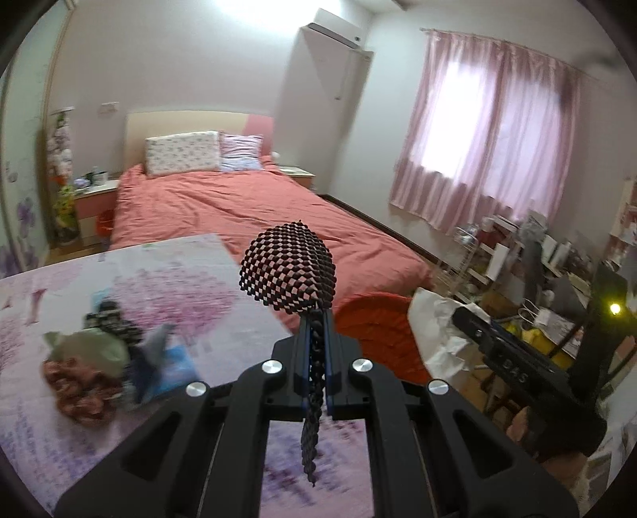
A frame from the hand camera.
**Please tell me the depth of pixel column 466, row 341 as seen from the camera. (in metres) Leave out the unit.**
0.178

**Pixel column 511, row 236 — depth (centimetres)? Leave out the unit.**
144.8

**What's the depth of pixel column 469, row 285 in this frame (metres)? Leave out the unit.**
1.887

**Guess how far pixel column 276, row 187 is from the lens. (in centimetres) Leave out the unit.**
179.2

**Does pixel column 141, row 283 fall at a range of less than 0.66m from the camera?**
yes

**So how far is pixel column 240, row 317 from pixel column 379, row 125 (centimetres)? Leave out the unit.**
293.0

